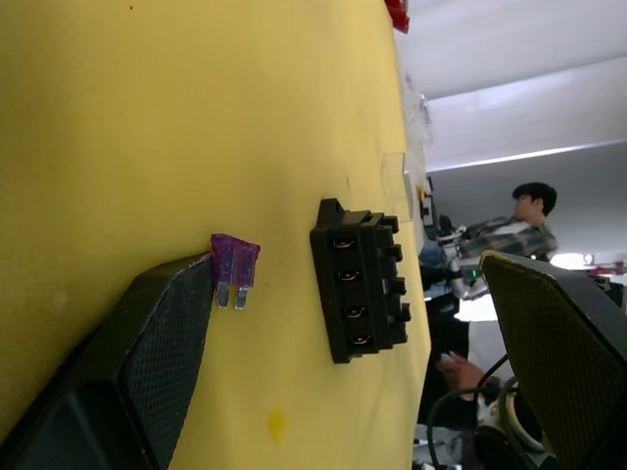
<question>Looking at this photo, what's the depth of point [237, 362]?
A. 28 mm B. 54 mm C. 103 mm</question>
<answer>C. 103 mm</answer>
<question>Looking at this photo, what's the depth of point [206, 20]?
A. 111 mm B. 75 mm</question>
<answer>A. 111 mm</answer>
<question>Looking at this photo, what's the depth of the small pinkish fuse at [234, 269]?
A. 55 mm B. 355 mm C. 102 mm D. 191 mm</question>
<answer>C. 102 mm</answer>
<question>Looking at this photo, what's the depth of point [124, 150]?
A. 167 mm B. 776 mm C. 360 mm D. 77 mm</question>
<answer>D. 77 mm</answer>
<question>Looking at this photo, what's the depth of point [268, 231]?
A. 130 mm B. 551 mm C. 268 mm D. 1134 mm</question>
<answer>A. 130 mm</answer>
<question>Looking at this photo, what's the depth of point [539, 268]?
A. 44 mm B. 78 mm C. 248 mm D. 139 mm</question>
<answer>B. 78 mm</answer>
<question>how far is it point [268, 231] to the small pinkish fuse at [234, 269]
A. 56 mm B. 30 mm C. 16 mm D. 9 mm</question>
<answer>B. 30 mm</answer>
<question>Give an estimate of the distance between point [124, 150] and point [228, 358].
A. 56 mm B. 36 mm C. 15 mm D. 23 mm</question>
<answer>A. 56 mm</answer>
